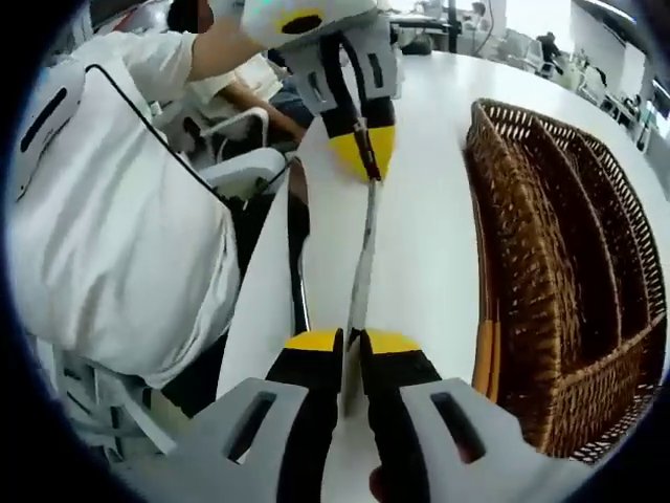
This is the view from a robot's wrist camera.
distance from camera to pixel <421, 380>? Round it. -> The camera is 6 centimetres from pixel <421, 380>.
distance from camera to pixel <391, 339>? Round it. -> The camera is 10 centimetres from pixel <391, 339>.
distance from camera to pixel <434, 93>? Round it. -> The camera is 28 centimetres from pixel <434, 93>.
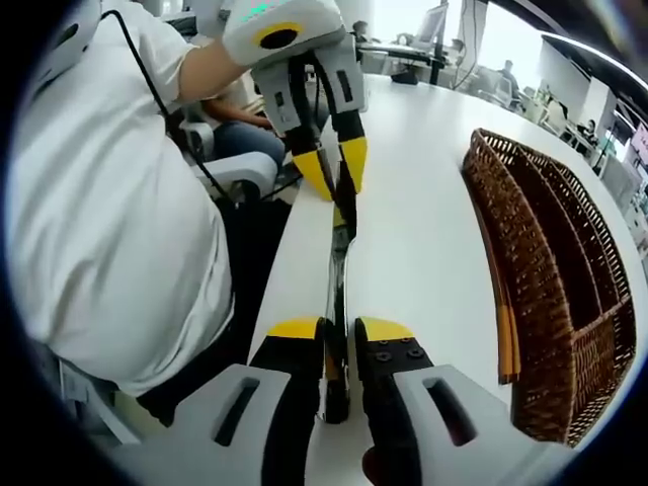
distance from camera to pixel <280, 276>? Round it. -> The camera is 14 centimetres from pixel <280, 276>.
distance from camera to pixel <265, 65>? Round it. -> The camera is 13 centimetres from pixel <265, 65>.
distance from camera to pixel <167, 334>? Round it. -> The camera is 14 centimetres from pixel <167, 334>.
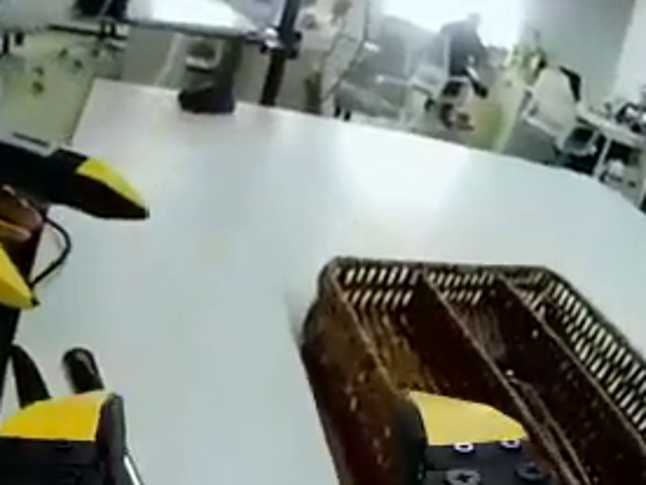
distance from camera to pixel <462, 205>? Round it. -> The camera is 67 centimetres from pixel <462, 205>.
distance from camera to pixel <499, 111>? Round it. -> The camera is 350 centimetres from pixel <499, 111>.
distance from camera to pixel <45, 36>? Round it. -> The camera is 317 centimetres from pixel <45, 36>.
